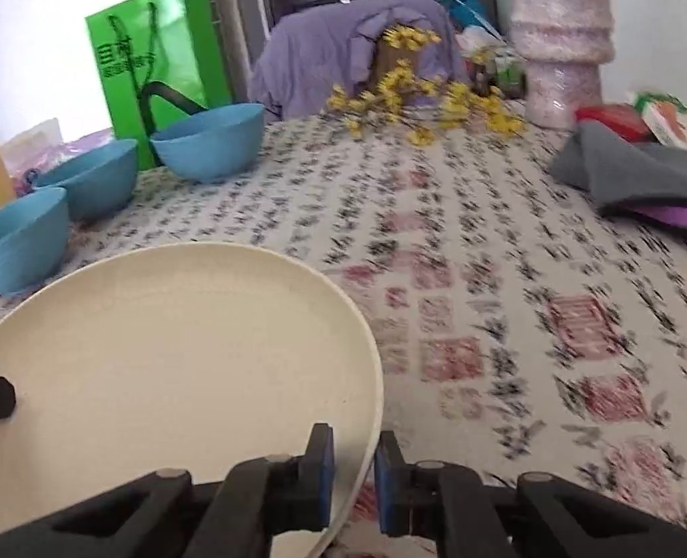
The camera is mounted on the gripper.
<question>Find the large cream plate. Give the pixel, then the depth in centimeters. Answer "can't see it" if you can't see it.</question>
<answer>(x=163, y=361), 21 centimetres</answer>
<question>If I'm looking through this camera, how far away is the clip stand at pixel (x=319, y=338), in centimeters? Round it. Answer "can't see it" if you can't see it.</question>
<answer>can't see it</answer>
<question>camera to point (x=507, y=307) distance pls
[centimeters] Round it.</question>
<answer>30 centimetres</answer>
